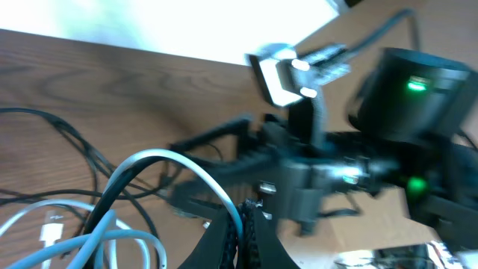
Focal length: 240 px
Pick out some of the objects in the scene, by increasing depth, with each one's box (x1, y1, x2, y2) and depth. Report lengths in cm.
1. black cable: [0, 187, 166, 206], 30.7 cm
2. white USB connector: [40, 211, 63, 269], 32.9 cm
3. black cable: [0, 189, 87, 224], 35.5 cm
4. black cable: [0, 108, 99, 237], 38.7 cm
5. black cable: [57, 129, 156, 191], 40.5 cm
6. black cable: [94, 149, 160, 265], 41.5 cm

